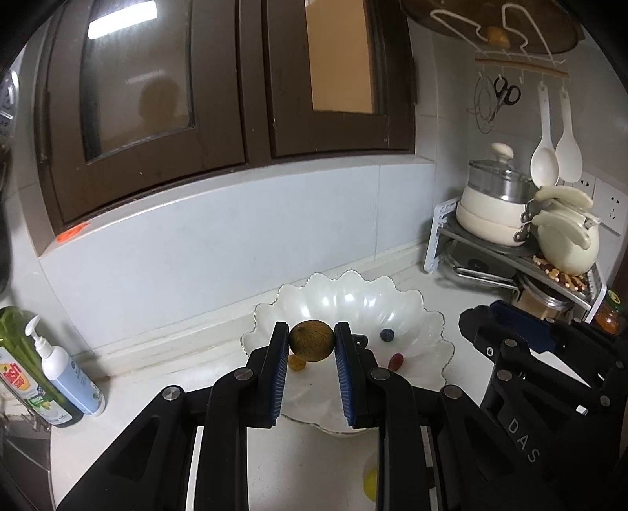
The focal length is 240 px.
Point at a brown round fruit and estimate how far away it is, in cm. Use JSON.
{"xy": [312, 340], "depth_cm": 11.0}
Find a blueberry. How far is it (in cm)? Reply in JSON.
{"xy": [387, 334], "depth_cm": 35.9}
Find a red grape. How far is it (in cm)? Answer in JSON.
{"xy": [395, 361], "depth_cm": 31.2}
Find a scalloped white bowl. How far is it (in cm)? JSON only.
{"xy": [397, 299], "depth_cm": 38.4}
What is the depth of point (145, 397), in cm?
27.7
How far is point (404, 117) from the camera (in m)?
0.447
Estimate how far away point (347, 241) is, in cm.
44.2
